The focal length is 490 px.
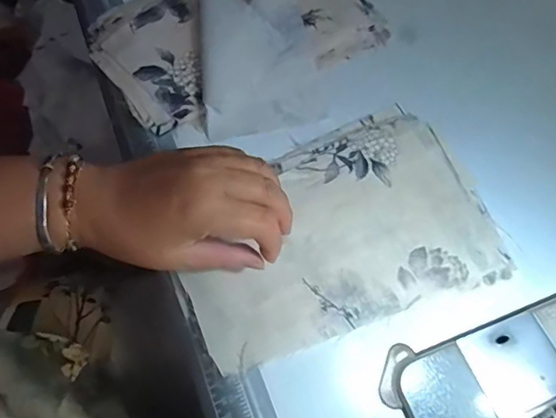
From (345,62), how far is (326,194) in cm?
14.0

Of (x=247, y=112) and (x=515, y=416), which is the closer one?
(x=515, y=416)

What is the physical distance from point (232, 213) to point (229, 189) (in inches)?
0.59

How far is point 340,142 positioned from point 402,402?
195mm

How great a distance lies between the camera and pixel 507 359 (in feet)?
1.175

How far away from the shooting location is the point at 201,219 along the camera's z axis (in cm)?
27.9

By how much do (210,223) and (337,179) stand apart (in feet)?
0.475

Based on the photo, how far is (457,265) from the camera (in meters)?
0.377

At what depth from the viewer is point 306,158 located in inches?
15.58

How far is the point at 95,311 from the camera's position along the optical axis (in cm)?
45.9

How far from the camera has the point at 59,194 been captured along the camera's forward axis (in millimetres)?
286

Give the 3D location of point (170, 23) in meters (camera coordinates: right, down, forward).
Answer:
(-0.097, -0.167, 0.426)

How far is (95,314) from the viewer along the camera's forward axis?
45.8 centimetres

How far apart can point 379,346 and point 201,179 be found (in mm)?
169

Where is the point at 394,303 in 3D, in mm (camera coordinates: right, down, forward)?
(81, 65, 359)

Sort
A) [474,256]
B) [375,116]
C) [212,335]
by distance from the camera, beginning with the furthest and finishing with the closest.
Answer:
[375,116] → [474,256] → [212,335]

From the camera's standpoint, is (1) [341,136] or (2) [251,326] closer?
(2) [251,326]

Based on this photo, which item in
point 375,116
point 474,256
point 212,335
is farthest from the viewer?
point 375,116

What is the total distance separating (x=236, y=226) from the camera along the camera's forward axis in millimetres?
290

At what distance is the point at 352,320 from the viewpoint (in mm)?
349

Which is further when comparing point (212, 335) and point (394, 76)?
point (394, 76)

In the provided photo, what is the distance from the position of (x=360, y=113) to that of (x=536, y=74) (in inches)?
11.35

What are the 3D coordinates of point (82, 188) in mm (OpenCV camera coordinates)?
(-120, -12, 292)
